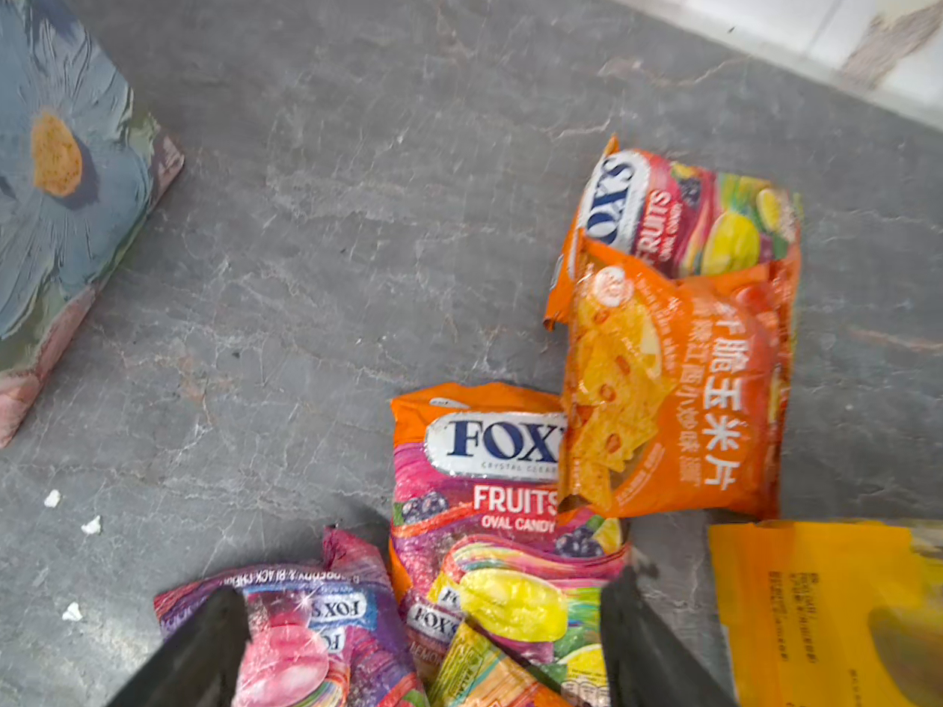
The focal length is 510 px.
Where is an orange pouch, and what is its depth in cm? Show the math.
Pixel: (679, 352)
Edge pixels: (566, 371), (787, 389)
Size in the image = sqrt((787 - 566)^2 + (389 - 371)^2) = 222 px
Physical size ≈ 11.3 cm
Depth = focal length * physical size / size in the image = 510 * 11.3 / 222 = 26.0 cm
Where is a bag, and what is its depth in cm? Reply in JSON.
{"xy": [923, 663], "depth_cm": 20.3}
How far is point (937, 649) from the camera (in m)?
0.204
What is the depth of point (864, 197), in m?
0.347
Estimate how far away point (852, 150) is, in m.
0.359
